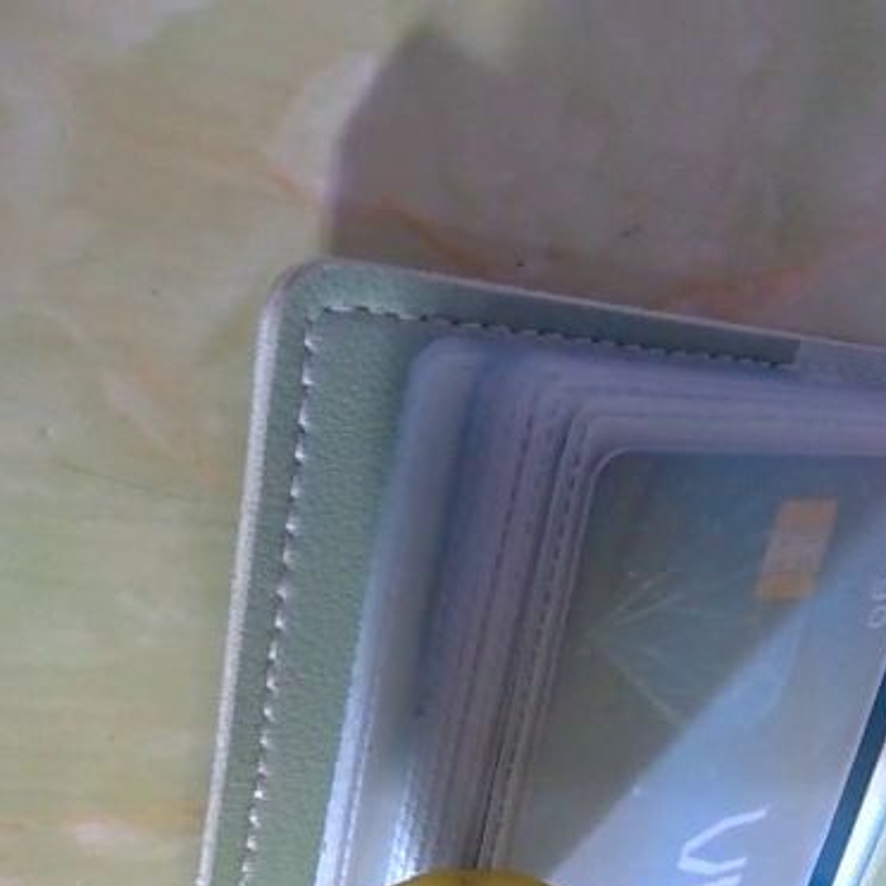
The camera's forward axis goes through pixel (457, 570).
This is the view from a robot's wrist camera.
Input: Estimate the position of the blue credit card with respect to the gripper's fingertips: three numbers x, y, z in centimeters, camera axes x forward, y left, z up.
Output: -0.1, -2.9, 2.6
